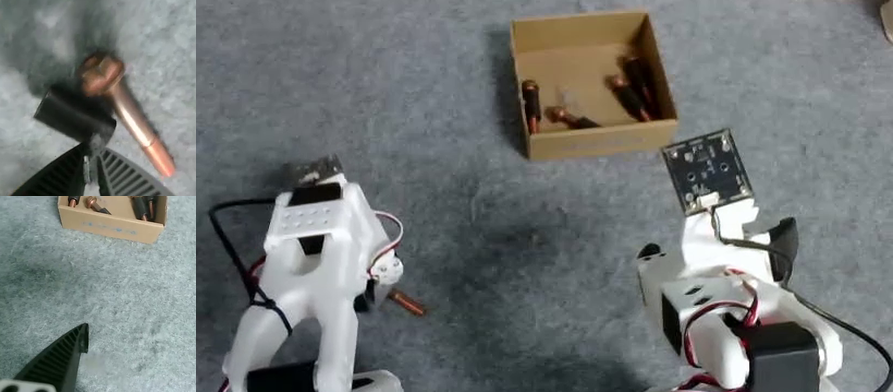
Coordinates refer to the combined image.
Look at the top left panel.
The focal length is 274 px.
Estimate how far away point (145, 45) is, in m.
0.111
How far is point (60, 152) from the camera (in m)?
0.146
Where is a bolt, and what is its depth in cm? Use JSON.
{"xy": [123, 108], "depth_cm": 11.8}
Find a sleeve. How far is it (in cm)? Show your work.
Pixel: (73, 117)
Edge pixels: (43, 98), (112, 134)
Apparent size = √((112 - 43)² + (134 - 98)²) = 78 px
Actual size ≈ 3.5 cm
Depth = focal length × actual size / apparent size = 274 × 3.5 / 78 = 12.3 cm
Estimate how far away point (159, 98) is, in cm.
12.3
